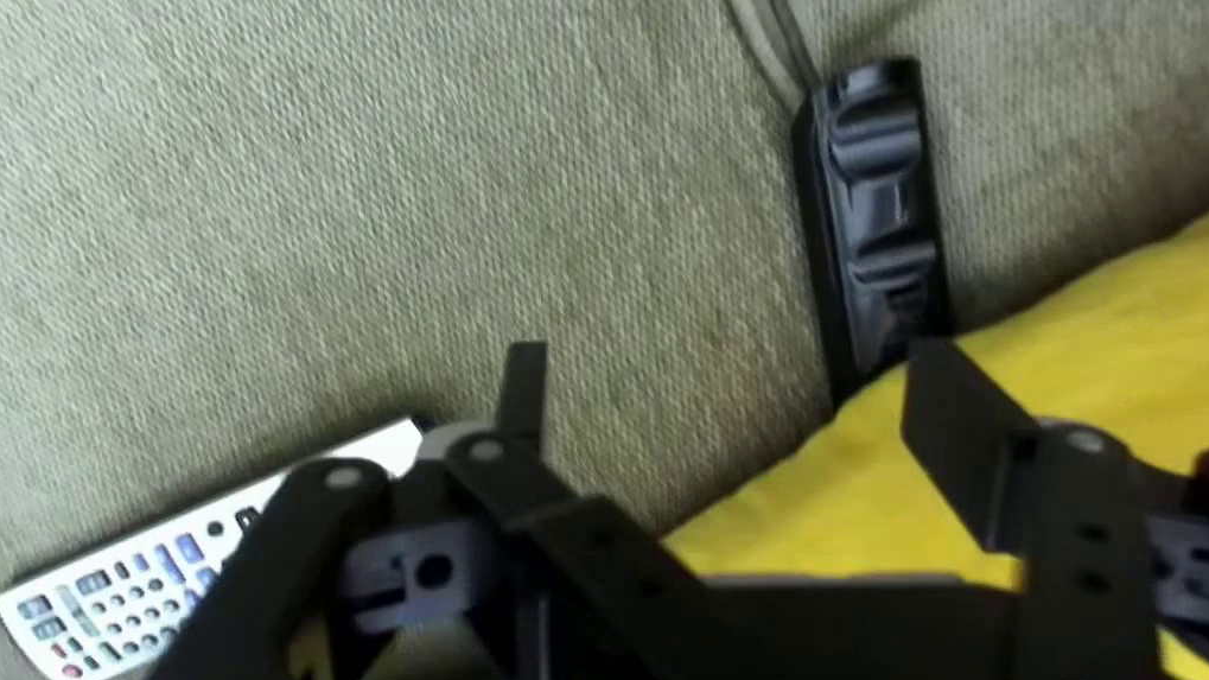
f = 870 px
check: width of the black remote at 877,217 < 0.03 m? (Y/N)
N.
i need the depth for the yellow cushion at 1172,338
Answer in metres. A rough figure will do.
Close to 0.25 m.
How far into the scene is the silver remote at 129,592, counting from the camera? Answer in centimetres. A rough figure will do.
The camera is 33 cm from the silver remote at 129,592.
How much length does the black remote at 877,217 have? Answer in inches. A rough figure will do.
About 4 in.
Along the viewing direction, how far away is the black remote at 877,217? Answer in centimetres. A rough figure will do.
29 cm or so.
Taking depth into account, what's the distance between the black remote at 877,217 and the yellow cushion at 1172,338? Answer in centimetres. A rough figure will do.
Straight line: 9 cm.
